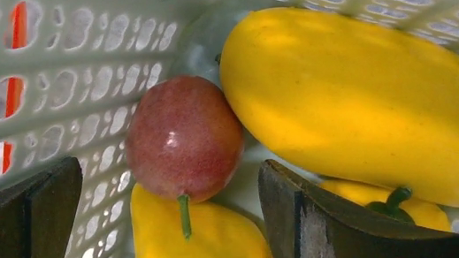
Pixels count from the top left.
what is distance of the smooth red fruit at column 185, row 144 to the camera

About 0.151 meters

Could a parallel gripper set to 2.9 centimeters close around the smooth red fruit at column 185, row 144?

No

